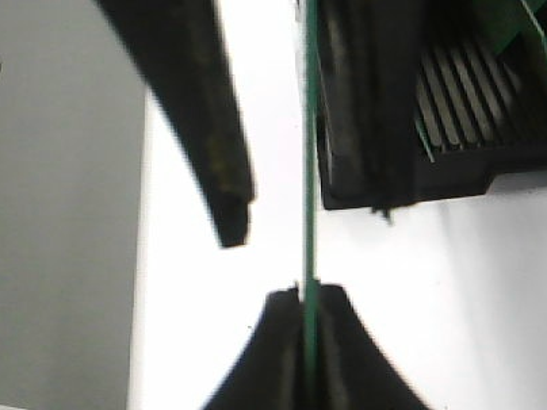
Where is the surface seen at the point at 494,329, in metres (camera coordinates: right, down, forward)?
(0.109, 0.061, 0.333)

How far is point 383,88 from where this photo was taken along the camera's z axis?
10.2cm

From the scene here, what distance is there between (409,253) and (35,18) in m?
1.634

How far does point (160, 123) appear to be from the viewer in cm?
42.8

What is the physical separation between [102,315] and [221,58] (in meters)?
1.227

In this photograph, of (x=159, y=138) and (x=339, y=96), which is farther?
(x=159, y=138)

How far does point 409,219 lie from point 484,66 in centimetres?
10.6

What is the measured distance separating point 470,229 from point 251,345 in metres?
0.292

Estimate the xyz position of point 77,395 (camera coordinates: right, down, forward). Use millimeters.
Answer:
(-334, 325, 1188)

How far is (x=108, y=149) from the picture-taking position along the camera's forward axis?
148.7 centimetres

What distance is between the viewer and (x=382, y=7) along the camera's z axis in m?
0.096

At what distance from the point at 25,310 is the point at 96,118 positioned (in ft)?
1.546

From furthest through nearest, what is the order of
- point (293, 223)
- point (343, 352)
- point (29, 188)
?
point (29, 188) > point (293, 223) > point (343, 352)

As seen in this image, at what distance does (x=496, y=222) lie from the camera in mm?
366

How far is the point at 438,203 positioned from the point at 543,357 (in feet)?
0.319

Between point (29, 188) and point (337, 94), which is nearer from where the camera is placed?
point (337, 94)

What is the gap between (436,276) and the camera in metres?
0.351

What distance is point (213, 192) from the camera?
0.373 feet

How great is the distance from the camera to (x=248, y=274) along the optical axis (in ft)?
1.186

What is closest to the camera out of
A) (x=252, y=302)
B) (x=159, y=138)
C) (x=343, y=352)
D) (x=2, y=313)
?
(x=343, y=352)

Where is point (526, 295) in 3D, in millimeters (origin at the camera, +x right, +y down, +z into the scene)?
(129, 46, 341)

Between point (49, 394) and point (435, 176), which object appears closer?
point (435, 176)

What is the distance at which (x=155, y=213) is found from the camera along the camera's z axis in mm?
389
